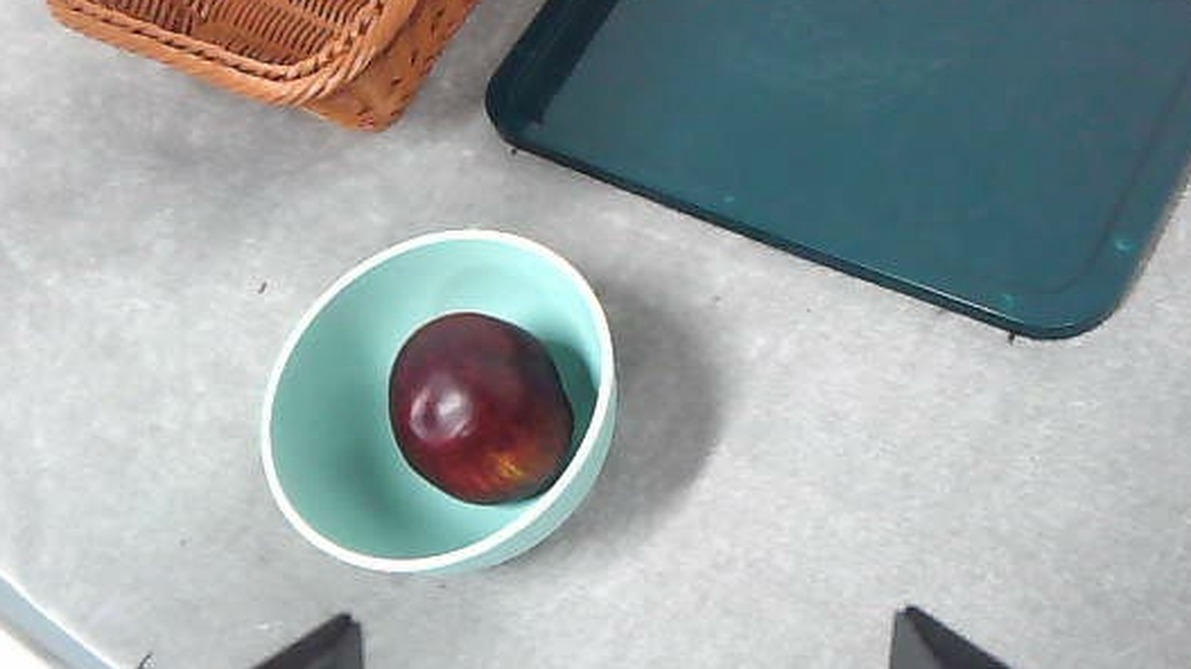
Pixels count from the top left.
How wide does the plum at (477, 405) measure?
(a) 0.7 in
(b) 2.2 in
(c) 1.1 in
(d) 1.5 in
b
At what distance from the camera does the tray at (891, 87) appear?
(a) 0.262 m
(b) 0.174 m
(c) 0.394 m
c
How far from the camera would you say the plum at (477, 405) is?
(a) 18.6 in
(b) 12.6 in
b
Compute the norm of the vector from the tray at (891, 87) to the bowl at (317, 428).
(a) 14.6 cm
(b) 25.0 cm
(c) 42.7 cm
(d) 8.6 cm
b
